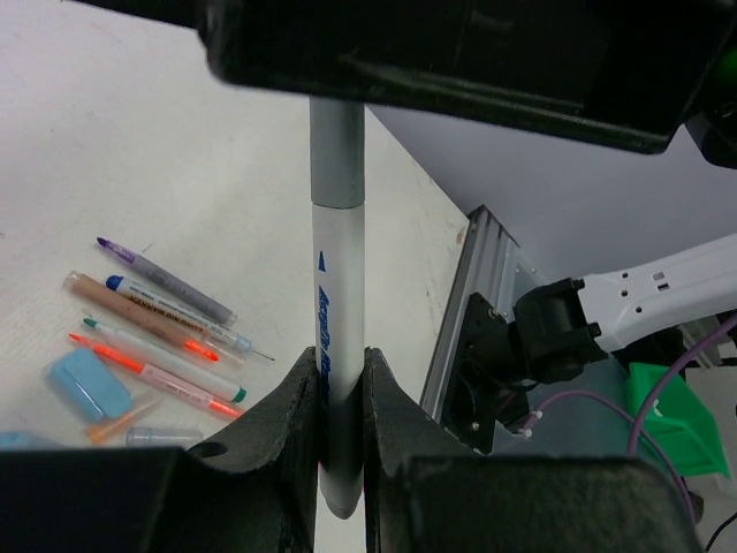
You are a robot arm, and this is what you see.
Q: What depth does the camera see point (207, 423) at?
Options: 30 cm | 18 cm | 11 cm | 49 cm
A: 30 cm
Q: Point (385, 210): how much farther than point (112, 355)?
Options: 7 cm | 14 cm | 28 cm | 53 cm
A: 28 cm
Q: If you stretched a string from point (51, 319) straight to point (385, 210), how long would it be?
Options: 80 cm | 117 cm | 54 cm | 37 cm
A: 37 cm
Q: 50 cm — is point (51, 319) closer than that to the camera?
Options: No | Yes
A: Yes
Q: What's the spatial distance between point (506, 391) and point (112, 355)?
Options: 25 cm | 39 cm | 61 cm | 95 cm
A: 39 cm
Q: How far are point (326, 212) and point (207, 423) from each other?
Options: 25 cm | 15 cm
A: 25 cm
